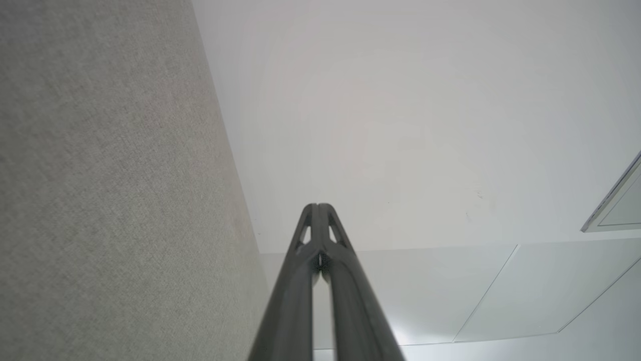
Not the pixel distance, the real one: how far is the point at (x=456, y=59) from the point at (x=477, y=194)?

35.2cm

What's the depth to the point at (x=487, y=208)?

65.2cm

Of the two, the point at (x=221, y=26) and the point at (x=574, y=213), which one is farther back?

the point at (x=574, y=213)

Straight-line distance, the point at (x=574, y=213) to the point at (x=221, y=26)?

99.8cm

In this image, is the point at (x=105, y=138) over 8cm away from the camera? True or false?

true

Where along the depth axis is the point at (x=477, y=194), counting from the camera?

62.7cm

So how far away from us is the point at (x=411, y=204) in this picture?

66.2cm

